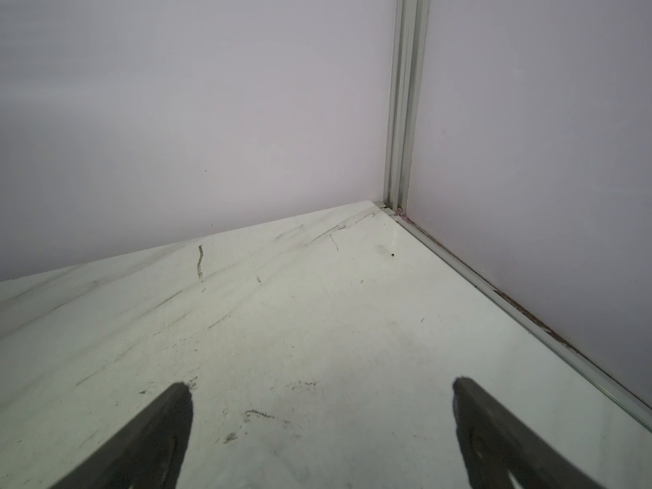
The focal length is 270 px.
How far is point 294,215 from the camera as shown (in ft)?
1.497

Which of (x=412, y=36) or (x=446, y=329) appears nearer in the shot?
(x=446, y=329)

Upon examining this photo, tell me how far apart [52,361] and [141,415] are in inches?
9.88

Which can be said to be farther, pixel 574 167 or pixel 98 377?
pixel 574 167

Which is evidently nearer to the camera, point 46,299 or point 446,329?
point 446,329

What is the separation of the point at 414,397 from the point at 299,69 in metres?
0.371

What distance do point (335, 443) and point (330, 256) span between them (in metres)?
0.196

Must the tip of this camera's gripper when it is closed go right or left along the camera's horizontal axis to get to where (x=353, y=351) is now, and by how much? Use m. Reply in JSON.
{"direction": "right", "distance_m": 0.027}

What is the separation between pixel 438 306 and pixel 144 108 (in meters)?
0.391

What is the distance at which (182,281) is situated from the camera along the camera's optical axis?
0.316 metres

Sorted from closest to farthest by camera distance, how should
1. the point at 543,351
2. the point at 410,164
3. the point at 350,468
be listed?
1. the point at 350,468
2. the point at 543,351
3. the point at 410,164

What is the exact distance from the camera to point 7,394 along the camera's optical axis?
213 millimetres

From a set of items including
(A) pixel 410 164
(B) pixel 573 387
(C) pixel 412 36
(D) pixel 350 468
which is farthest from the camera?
(A) pixel 410 164

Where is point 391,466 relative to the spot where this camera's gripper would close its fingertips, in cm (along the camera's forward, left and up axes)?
(7.7, -4.4, -7.9)

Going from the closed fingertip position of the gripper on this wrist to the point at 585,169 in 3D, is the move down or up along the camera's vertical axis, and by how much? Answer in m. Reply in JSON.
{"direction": "up", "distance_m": 0.109}

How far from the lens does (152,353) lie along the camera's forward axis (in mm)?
240

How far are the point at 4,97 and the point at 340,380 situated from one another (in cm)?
42.4

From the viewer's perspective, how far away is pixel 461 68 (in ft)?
1.085

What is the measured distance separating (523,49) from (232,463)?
405mm

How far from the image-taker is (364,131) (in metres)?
0.436

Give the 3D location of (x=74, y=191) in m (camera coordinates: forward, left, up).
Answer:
(0.329, 0.312, 0.061)

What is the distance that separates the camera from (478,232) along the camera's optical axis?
36.6 cm

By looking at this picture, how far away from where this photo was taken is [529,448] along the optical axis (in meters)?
0.065

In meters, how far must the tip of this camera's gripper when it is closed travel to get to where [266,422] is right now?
0.125

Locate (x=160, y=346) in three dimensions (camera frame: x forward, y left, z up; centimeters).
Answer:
(24.5, 14.9, -8.6)

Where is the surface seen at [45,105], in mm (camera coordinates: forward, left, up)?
(284, 304, 141)

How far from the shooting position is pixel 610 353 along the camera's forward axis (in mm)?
260
